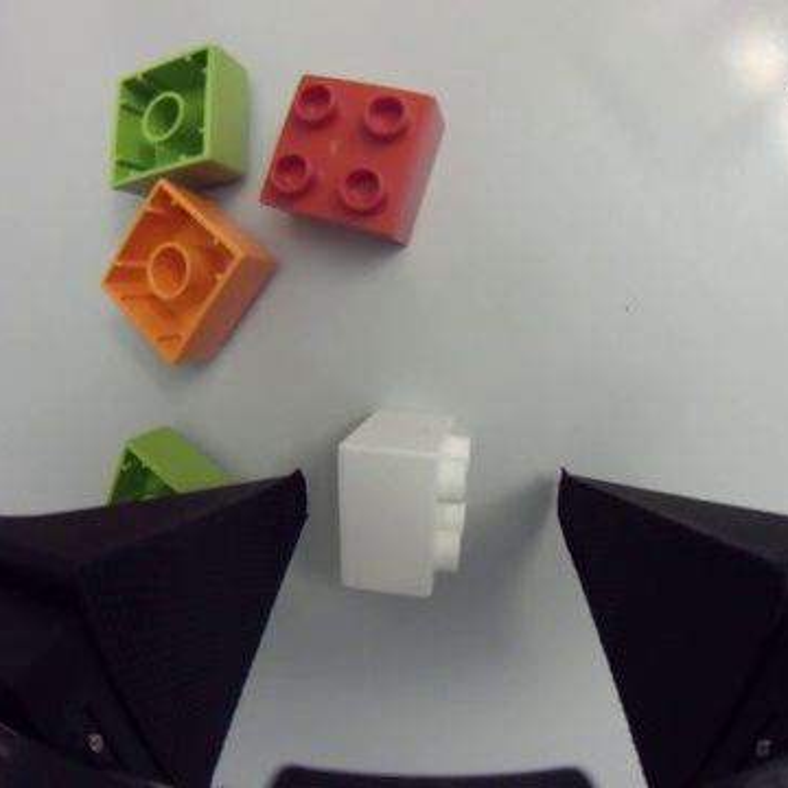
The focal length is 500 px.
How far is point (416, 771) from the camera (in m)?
0.137
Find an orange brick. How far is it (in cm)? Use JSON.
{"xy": [184, 268], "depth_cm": 10.9}
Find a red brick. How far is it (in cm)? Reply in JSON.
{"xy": [353, 160], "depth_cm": 9.5}
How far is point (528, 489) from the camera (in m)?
0.118
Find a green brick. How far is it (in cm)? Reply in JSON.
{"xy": [180, 117], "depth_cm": 9.7}
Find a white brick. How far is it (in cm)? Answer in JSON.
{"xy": [403, 504], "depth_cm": 9.1}
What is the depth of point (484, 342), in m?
0.116
